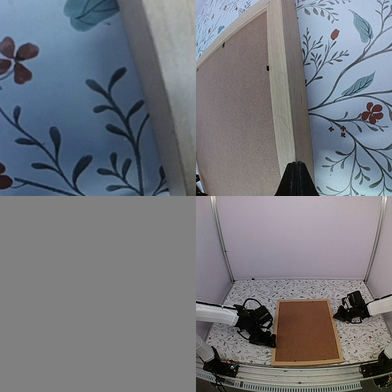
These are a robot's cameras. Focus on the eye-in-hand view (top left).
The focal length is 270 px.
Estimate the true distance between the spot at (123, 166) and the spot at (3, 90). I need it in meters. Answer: About 0.052 meters.
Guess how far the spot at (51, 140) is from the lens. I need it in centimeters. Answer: Its depth is about 9.1 centimeters.
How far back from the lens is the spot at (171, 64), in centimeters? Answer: It's about 6.7 centimeters away.
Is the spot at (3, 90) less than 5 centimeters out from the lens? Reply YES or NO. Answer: NO
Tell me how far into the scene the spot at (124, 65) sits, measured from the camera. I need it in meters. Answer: The spot at (124, 65) sits about 0.086 meters away.
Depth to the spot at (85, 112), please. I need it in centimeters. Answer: Close to 9.0 centimeters.
